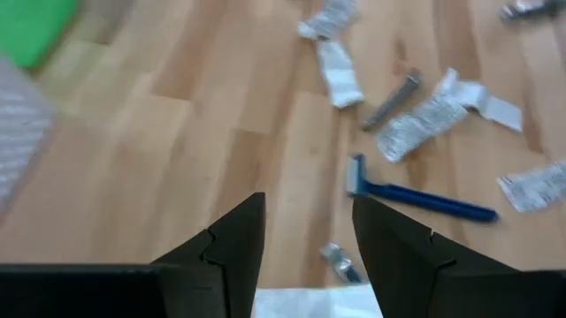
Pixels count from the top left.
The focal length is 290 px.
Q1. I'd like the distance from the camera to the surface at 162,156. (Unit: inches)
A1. Approx. 8.7 in.

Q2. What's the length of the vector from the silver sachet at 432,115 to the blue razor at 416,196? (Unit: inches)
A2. Approx. 3.3 in.

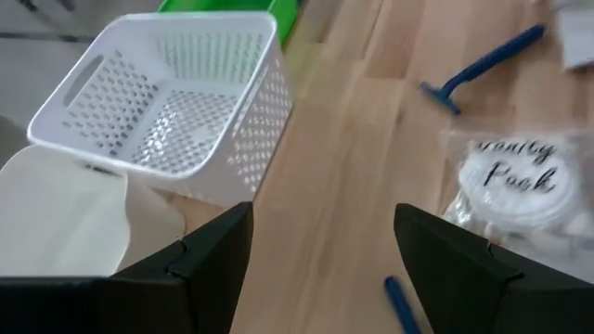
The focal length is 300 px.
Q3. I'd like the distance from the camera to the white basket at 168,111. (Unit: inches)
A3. Approx. 13.1 in.

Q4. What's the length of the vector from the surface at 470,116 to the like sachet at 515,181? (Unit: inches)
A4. Approx. 3.2 in.

